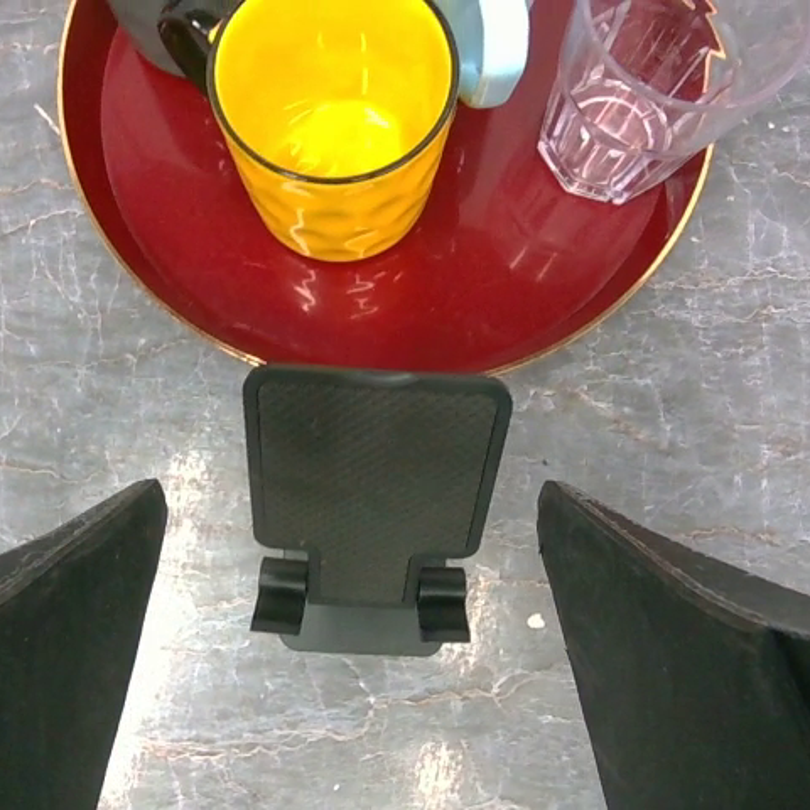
jaw tips to the yellow cup located at <333, 93> forward along the gripper's pointing direction (millimetres) = 215
lateral correction for the yellow cup located at <333, 93> (millimetres; count left as positive) = 8
